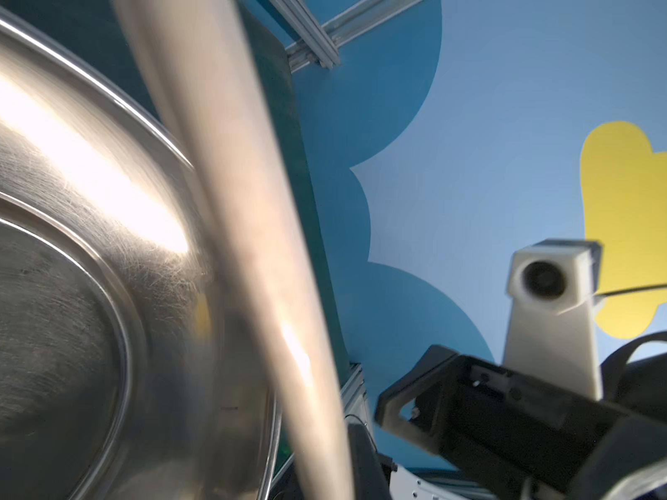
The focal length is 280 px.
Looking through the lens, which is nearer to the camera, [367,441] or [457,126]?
[367,441]

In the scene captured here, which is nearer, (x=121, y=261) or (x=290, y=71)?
(x=121, y=261)

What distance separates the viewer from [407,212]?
575 millimetres

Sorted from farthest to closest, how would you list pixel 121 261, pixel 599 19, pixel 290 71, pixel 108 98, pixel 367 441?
pixel 290 71 → pixel 599 19 → pixel 121 261 → pixel 108 98 → pixel 367 441

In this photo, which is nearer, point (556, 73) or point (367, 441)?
point (367, 441)

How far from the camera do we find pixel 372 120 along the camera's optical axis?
587mm

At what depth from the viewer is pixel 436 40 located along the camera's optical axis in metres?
0.513

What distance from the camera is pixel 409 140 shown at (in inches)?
21.94

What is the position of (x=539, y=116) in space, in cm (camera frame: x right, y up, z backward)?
(34.4, 20.7, -45.8)

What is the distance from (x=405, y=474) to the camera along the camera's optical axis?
1.281ft

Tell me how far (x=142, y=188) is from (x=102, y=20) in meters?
0.255

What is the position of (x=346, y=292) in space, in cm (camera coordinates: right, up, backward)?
(3.1, -9.6, -66.0)

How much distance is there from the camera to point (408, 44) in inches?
21.09

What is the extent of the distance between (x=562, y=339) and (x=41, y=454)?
34.8 centimetres

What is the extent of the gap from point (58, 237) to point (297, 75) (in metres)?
0.601

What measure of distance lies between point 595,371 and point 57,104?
280 millimetres

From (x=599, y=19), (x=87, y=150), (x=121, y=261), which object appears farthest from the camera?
(x=599, y=19)

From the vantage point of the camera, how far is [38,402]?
0.201 metres

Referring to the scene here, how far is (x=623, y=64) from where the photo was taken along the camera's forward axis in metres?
0.406

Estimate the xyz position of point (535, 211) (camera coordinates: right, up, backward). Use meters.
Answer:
(0.351, 0.063, -0.474)

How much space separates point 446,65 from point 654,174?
36.0 centimetres

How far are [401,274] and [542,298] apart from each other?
0.445 m

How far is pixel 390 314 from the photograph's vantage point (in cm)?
61.7
